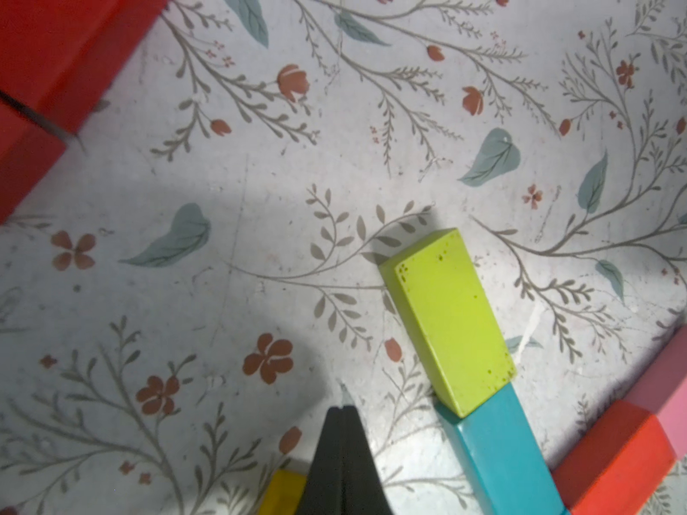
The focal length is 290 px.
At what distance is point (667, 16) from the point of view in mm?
159

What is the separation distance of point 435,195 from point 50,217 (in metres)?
0.131

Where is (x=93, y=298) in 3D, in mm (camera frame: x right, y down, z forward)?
(-77, 12, 88)

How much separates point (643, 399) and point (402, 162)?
162 mm

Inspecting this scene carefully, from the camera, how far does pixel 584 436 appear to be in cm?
14.3

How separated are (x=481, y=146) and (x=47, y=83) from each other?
147mm

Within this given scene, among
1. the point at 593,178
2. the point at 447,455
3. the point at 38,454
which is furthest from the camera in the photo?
the point at 593,178

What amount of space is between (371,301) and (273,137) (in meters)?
0.067

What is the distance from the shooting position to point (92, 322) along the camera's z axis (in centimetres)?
8.7

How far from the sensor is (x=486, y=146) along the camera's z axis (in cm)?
12.7

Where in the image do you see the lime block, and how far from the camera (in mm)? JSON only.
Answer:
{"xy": [449, 321], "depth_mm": 105}

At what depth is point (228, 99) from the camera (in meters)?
0.098

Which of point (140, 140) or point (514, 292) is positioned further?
point (514, 292)

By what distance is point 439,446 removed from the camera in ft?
0.394

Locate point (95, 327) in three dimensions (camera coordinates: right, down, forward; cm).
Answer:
(-7.7, 2.0, 8.8)

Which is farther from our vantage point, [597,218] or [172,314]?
[597,218]

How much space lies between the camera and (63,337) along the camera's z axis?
0.280 ft

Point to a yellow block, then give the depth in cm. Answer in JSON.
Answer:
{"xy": [281, 490], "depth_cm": 9.7}

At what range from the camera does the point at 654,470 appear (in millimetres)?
136
